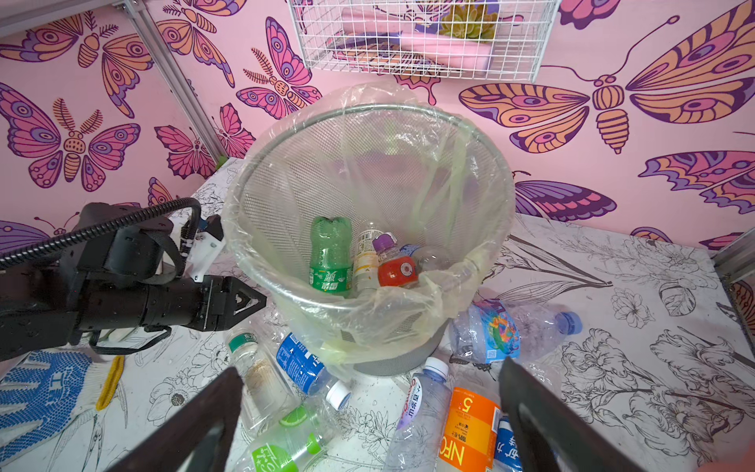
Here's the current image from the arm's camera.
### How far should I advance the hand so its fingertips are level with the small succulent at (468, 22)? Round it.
Estimated 28 centimetres.

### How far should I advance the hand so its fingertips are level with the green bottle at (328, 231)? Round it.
Estimated 27 centimetres.

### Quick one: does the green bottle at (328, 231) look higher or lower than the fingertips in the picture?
In the picture, the green bottle at (328, 231) appears higher than the fingertips.

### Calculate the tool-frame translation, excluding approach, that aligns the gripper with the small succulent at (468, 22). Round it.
It's 10 centimetres right and 15 centimetres up.

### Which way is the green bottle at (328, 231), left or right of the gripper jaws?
Left, no doubt.

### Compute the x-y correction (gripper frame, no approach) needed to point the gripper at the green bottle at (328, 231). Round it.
You'd move 6 centimetres left and 8 centimetres down.

